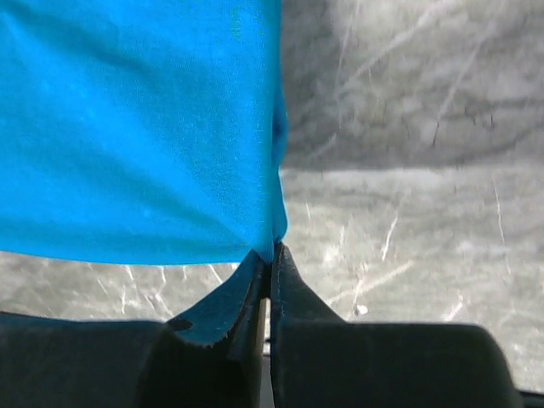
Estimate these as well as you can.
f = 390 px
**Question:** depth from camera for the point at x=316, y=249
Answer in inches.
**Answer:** 8.2

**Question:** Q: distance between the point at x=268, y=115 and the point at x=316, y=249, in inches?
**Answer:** 3.6

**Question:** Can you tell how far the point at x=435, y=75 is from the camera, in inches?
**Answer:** 5.2

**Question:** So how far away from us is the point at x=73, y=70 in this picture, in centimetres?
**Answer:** 15.8

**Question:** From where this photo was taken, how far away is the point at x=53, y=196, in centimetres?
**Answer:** 19.5

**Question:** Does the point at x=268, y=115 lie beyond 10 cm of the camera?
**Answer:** yep

